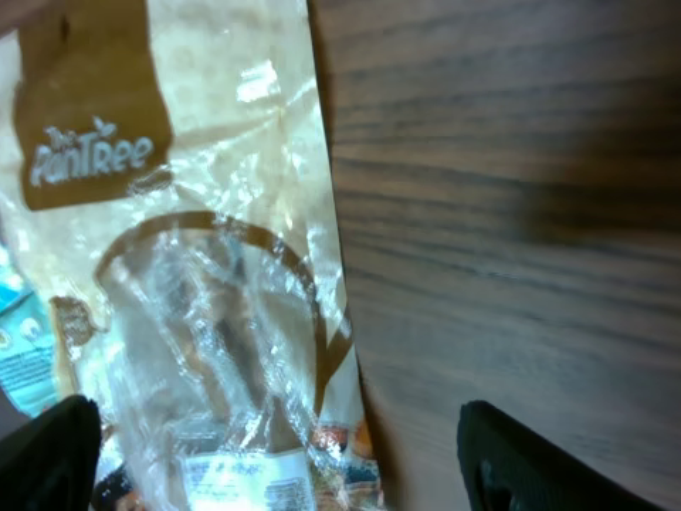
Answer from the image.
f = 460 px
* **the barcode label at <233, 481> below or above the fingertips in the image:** below
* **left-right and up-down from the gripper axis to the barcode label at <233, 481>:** 0.02 meters left and 0.08 meters down
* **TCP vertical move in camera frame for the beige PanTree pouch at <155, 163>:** up
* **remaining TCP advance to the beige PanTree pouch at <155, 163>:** 0.06 meters
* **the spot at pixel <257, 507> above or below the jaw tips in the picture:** below
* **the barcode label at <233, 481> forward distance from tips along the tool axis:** 0.05 meters
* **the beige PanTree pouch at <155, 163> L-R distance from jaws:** 0.04 meters left
